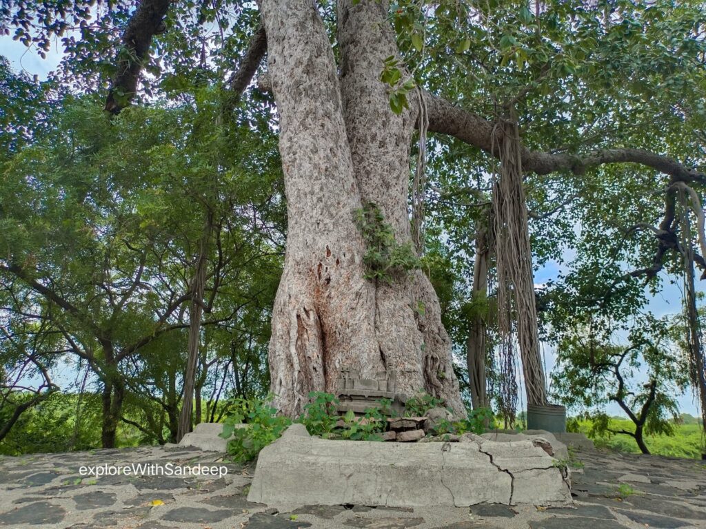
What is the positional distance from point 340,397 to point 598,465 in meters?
2.34

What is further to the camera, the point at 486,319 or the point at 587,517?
the point at 486,319

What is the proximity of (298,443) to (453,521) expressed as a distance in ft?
2.56

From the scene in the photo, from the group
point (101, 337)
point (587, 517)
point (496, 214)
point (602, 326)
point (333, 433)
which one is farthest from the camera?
point (602, 326)

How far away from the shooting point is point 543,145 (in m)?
7.50

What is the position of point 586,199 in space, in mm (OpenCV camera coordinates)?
(3658, -1021, 8445)

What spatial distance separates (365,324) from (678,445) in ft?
23.1

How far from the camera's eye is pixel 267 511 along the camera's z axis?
2.32 metres

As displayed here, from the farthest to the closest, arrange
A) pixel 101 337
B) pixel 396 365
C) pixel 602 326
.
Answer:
pixel 602 326
pixel 101 337
pixel 396 365

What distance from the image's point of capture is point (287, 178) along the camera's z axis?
4.32 meters

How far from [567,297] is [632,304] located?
934 mm

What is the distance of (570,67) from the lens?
4168 millimetres

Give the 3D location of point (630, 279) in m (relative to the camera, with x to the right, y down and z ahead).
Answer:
(4.13, 0.22, 8.02)

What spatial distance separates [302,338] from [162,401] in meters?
4.90

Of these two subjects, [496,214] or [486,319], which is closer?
[496,214]

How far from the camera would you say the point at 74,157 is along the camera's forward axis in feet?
20.1

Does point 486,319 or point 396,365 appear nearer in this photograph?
point 396,365

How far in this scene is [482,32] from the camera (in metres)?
4.14

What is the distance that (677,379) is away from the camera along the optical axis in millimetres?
7703

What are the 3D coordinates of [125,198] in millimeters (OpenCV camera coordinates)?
(-2508, -727, 5949)

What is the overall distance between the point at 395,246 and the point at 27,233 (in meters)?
4.01

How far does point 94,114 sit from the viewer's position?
603cm

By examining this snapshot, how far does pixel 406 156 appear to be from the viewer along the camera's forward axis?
194 inches
